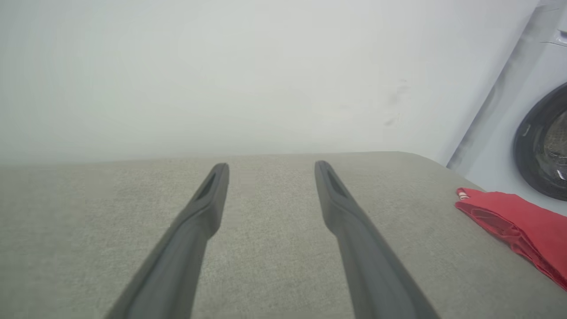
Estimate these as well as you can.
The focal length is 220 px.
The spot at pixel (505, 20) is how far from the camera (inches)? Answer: Maybe 29 inches.
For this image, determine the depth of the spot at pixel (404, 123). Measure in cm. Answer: 79 centimetres from the camera.
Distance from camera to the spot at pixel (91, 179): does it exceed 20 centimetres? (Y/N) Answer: Y
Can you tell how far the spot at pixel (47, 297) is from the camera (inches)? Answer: Around 6 inches.
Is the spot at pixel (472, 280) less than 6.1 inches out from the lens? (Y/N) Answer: N
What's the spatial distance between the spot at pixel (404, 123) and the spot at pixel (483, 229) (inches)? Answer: Looks like 21 inches.
